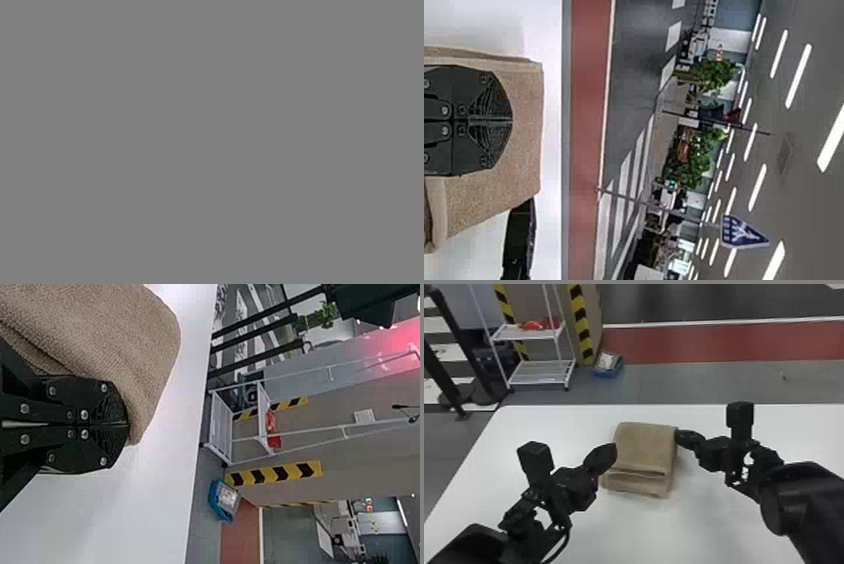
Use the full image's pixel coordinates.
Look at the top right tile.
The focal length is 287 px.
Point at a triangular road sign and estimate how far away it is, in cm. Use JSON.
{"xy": [744, 233], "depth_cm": 311.7}
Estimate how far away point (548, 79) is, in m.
0.461
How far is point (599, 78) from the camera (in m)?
3.140
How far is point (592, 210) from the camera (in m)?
3.880
